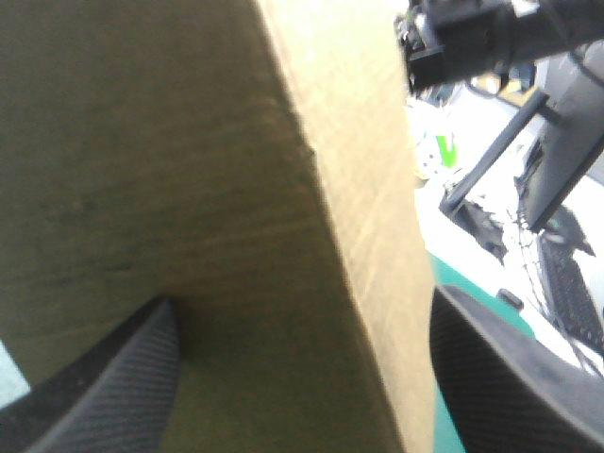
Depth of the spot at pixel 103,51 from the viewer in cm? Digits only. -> 9.6
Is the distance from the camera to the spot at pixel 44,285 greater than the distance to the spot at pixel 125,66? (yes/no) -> yes
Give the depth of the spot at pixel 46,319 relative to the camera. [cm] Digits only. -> 12.5
